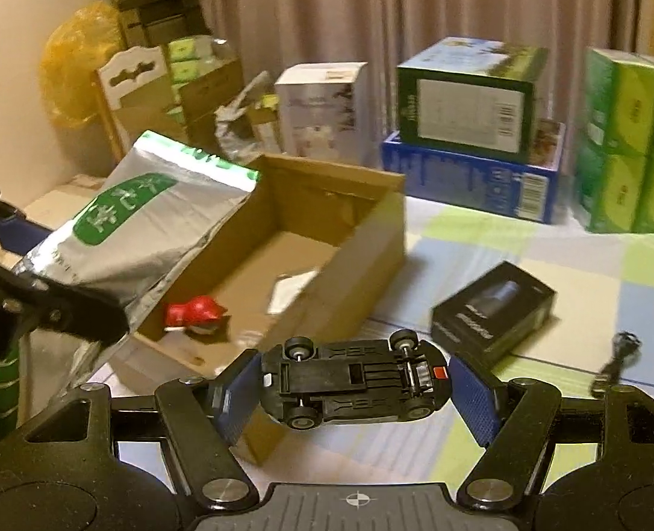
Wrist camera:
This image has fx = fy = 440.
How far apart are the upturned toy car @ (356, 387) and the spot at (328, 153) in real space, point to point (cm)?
67cm.
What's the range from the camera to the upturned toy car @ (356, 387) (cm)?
13cm.
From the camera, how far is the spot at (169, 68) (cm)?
157cm.
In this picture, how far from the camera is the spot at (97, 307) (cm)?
16cm.
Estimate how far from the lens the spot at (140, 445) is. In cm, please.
38cm.
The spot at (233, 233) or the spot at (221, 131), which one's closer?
The spot at (233, 233).
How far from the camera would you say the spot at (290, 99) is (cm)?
72cm.
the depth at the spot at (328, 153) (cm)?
76cm.
